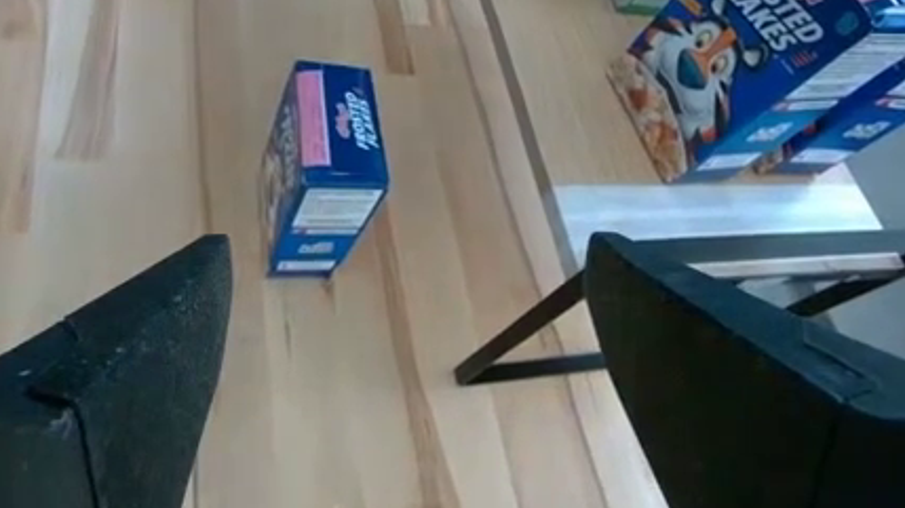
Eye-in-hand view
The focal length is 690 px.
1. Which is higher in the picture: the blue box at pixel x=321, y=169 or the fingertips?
the blue box at pixel x=321, y=169
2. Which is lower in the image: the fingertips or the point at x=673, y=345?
the point at x=673, y=345
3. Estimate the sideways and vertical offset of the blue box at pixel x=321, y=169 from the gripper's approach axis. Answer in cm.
2.8 to the left, 6.4 down
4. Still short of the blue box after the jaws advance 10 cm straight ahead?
yep
